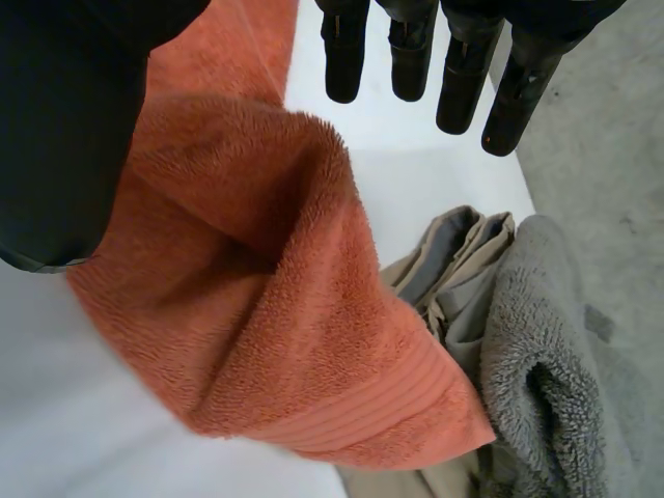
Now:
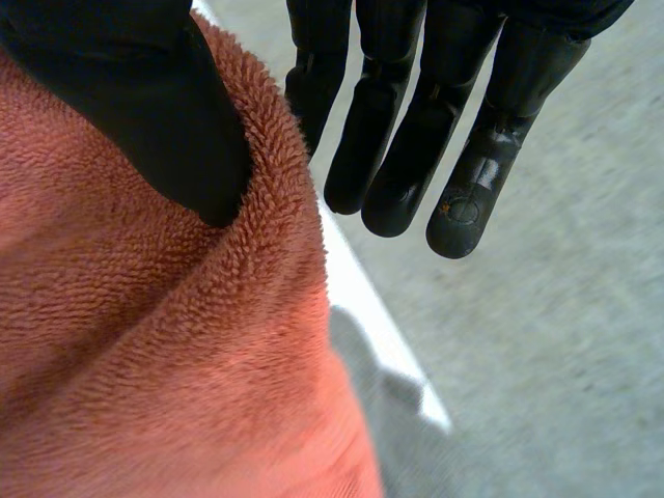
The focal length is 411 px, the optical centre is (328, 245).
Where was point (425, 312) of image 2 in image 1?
[595, 256]
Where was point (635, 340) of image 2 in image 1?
out of view
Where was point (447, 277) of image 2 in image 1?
[636, 223]
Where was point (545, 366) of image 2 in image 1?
out of view
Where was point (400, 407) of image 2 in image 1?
[593, 333]
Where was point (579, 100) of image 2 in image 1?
out of view
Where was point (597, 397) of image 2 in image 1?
out of view
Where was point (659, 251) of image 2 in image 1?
out of view
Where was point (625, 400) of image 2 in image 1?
out of view
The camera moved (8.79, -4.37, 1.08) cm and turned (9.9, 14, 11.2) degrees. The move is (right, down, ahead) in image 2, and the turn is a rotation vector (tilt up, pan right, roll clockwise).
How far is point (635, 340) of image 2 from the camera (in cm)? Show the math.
In image 1: out of view, so can't triangulate
Depth by eye ≈ 53.5 cm
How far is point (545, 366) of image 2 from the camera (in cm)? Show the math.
In image 1: out of view, so can't triangulate
Depth by eye ≈ 58.8 cm
